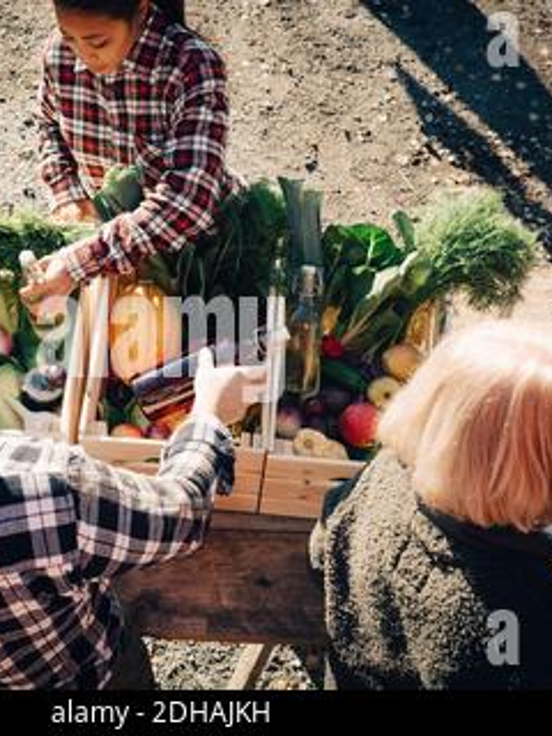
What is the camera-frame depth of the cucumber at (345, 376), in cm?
242.6
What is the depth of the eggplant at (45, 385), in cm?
229.1
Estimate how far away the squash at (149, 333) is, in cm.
238.3
